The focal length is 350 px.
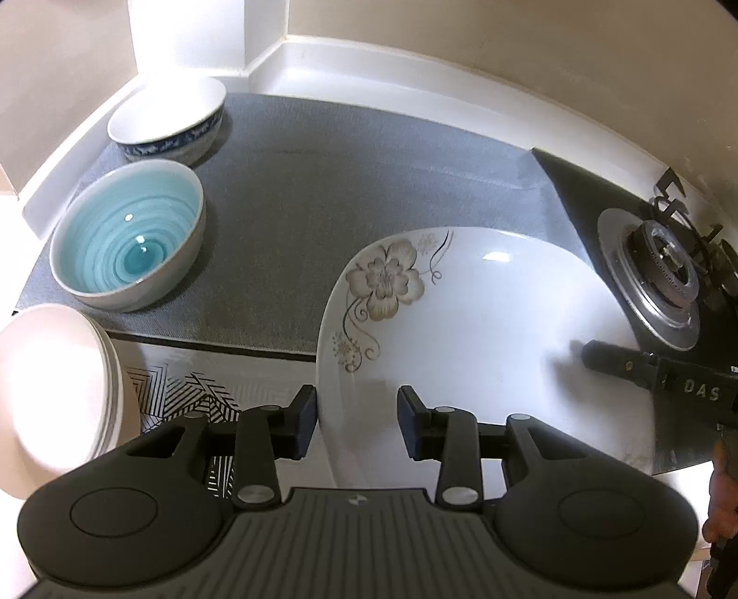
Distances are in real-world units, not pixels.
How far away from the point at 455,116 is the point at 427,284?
321 mm

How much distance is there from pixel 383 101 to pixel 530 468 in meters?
0.45

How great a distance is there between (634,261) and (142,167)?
49.3cm

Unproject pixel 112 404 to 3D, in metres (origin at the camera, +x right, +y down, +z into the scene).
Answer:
(-0.125, 0.049, 0.138)

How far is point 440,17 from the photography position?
0.36m

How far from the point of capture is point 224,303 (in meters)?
0.22

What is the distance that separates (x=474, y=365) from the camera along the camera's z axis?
0.21 metres

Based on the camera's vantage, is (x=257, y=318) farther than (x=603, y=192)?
No

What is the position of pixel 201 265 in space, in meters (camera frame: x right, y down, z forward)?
(-0.118, -0.025, 0.237)

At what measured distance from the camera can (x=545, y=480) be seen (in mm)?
62

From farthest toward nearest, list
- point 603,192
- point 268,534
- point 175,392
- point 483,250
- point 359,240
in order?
1. point 603,192
2. point 359,240
3. point 483,250
4. point 175,392
5. point 268,534

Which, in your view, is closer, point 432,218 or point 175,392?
point 175,392

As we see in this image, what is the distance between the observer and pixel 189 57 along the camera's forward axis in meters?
0.30

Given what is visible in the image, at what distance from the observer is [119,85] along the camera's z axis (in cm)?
28.7

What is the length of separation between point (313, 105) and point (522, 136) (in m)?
0.29

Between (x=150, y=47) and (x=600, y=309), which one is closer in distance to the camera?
(x=600, y=309)

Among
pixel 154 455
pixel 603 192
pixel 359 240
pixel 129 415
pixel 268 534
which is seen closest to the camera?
pixel 268 534

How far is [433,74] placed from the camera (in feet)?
1.40

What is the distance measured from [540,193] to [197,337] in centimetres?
35.7

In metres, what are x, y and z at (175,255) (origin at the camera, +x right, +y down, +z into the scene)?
(-0.114, -0.028, 0.191)

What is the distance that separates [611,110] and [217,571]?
2.171 ft

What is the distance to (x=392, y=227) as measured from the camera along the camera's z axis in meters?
0.28

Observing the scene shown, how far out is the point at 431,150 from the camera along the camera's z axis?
352 millimetres
